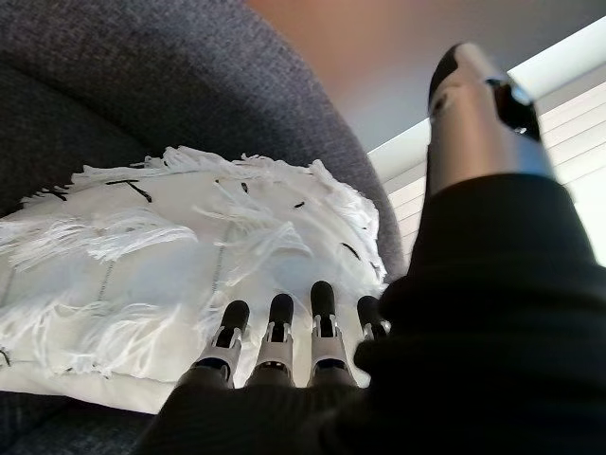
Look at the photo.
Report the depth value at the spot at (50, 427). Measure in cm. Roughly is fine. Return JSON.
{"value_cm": 27}
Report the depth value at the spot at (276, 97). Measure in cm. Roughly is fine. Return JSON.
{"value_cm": 61}
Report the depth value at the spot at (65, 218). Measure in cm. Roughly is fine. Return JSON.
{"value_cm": 22}
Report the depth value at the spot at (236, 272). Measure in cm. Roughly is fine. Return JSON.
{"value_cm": 19}
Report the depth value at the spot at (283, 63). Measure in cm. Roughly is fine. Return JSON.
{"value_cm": 58}
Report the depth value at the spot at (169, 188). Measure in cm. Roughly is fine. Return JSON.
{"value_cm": 26}
